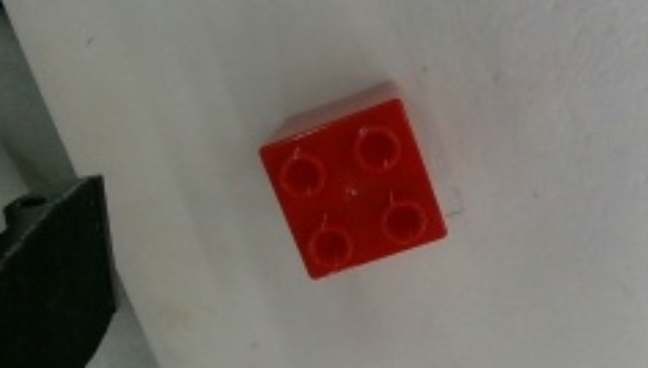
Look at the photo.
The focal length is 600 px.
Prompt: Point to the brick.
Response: (355, 201)

